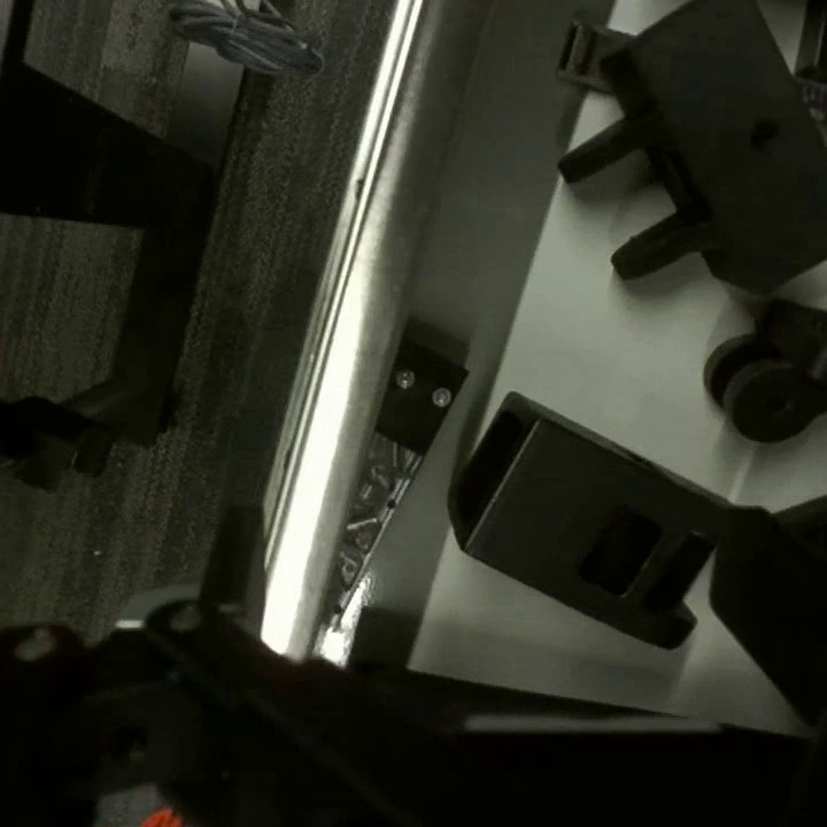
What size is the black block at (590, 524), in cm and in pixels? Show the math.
Physical size ~ 7.1 cm
Edges: (469, 462), (694, 577)
Size in the image = sqrt((694 - 469)**2 + (577 - 462)**2) = 253 px
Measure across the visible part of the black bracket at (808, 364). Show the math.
Physical size ~ 3.7 cm
Edges: (784, 301), (826, 412)
Size in the image = sqrt((826 - 784)**2 + (412 - 301)**2) = 119 px
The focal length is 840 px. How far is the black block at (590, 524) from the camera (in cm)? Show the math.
Depth = focal length * physical size / size in the image = 840 * 7.1 / 253 = 23.6 cm
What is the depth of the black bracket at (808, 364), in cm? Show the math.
Depth = focal length * physical size / size in the image = 840 * 3.7 / 119 = 26.1 cm
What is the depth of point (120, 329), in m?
1.097
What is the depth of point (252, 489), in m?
1.143
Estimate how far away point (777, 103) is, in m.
0.216
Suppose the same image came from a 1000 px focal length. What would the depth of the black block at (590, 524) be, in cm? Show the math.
Depth = focal length * physical size / size in the image = 1000 * 7.1 / 253 = 28.1 cm
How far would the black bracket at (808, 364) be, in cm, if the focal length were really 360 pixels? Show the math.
Depth = focal length * physical size / size in the image = 360 * 3.7 / 119 = 11.2 cm
